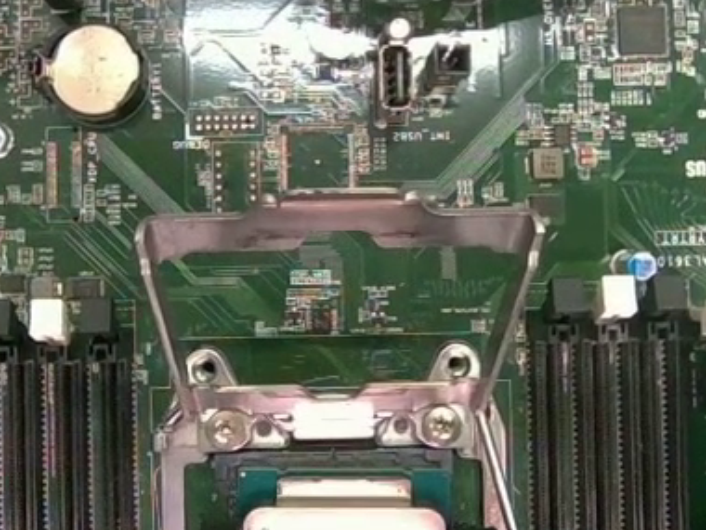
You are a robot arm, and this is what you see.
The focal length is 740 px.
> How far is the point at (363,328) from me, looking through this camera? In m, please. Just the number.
0.166
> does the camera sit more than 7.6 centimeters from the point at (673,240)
Yes
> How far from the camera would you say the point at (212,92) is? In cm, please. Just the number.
16.6
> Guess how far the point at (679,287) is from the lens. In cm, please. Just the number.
15.3
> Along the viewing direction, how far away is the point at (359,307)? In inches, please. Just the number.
6.6
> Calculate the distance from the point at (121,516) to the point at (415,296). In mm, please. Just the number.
82
